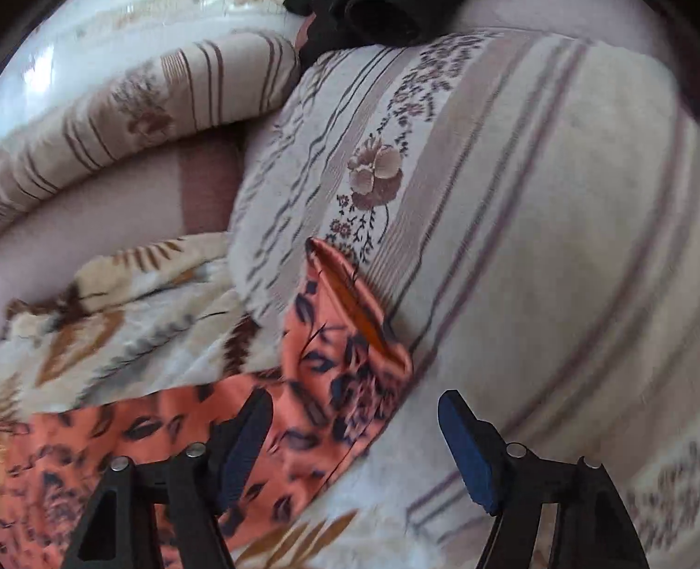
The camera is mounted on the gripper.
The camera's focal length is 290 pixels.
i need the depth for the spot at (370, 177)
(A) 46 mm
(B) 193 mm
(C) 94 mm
B

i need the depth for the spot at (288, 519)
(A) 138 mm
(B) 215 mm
A

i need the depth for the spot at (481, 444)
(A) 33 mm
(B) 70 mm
B

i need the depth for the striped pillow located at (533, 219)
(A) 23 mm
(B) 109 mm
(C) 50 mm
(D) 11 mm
B

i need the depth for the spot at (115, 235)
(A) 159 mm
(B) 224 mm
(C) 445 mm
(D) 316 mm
D

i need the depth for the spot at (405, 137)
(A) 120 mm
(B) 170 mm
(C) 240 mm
B

